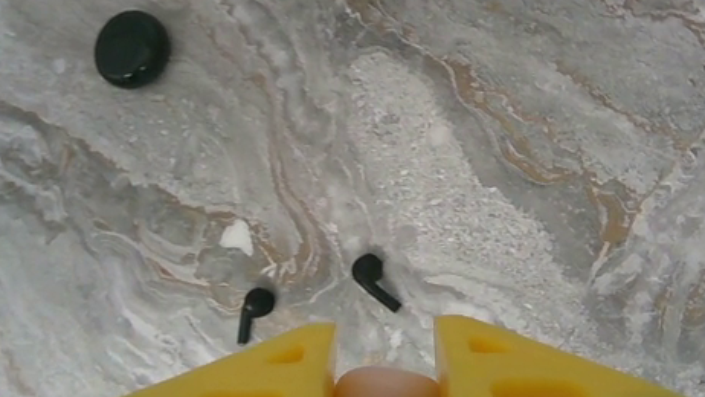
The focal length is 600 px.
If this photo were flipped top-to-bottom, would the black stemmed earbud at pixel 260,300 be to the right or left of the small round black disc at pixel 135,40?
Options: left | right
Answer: right
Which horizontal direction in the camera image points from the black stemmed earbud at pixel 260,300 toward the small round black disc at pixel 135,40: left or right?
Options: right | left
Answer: left
